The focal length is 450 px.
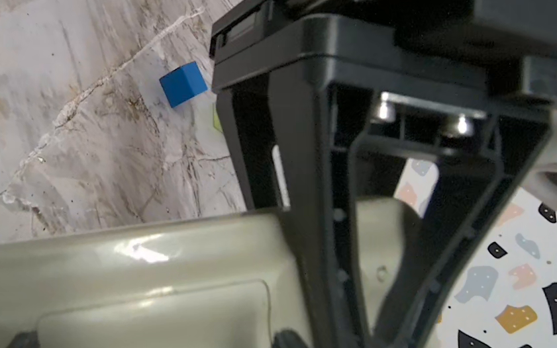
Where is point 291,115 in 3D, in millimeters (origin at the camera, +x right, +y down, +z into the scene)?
(2, -13, 110)

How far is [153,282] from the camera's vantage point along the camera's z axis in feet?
0.35

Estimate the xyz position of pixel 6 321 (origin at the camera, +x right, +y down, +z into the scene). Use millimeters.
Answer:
(-59, 31, 90)

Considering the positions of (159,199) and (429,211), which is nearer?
(429,211)

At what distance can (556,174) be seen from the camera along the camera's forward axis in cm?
18.1

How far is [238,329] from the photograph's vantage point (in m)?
0.12

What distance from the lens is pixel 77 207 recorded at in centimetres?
29.4

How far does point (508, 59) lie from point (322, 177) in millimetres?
48

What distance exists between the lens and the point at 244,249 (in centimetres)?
11.9

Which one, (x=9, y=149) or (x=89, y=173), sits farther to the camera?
(x=89, y=173)

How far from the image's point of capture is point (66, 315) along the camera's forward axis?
95 mm

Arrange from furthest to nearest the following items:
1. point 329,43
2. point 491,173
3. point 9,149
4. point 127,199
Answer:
point 127,199
point 9,149
point 491,173
point 329,43

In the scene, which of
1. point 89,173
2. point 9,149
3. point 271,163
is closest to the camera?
point 271,163

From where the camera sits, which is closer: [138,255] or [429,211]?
[138,255]

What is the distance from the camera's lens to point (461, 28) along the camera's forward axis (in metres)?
0.10

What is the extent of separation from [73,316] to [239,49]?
0.08 meters

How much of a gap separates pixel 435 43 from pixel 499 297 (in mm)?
656

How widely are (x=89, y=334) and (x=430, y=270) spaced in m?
0.08

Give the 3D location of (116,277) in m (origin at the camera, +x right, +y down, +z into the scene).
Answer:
(-0.038, 0.023, 0.102)

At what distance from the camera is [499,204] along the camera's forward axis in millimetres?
131

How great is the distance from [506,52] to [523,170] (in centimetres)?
3.2

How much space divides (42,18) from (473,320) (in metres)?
0.64

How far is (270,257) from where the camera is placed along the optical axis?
0.12 meters
